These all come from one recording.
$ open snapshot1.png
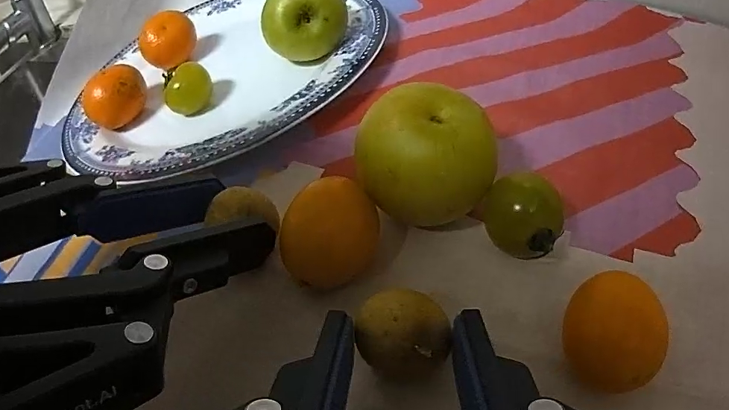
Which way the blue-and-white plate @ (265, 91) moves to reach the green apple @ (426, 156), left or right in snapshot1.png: right.
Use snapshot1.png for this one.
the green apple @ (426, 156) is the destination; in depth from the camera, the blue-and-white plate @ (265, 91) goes closer
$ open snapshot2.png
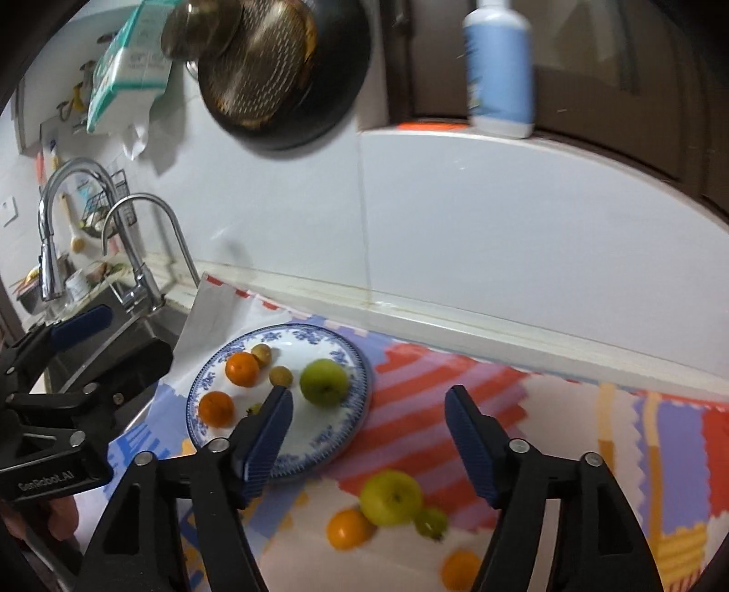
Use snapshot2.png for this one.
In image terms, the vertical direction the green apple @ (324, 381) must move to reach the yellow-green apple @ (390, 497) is down.
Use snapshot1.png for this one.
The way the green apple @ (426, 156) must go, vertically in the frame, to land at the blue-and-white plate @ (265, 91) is up.
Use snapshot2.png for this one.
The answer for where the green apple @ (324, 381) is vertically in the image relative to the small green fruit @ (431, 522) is up.
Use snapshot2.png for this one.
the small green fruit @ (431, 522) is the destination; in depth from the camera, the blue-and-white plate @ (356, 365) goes closer
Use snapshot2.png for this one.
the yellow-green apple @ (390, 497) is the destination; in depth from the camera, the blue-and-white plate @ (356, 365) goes closer
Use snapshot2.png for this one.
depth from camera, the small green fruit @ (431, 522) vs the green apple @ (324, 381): closer
